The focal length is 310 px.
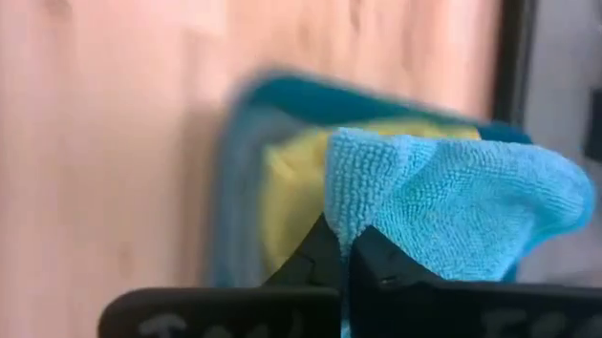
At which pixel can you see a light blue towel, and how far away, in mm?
(445, 207), 117 mm

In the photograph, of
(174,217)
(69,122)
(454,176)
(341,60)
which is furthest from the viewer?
(341,60)

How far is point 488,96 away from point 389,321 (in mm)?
268

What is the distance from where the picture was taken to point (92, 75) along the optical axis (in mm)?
140

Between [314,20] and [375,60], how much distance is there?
0.050 m

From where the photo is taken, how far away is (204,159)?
0.165 metres

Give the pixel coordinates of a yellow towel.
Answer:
[287, 188]

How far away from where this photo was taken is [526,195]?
0.402 ft

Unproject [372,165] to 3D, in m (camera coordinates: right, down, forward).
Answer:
(0.022, -0.001, 0.098)

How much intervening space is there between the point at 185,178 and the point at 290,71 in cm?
8.5

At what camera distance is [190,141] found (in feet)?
0.529

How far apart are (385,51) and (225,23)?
0.108 meters

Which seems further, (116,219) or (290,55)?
(290,55)

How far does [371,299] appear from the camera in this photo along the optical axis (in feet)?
0.211

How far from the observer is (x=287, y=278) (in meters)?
0.061

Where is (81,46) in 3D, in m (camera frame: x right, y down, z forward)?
(-0.098, -0.055, 0.137)

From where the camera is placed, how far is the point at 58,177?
0.138 meters

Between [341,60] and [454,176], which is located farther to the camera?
[341,60]

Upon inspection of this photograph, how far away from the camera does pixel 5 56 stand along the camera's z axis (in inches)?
4.99
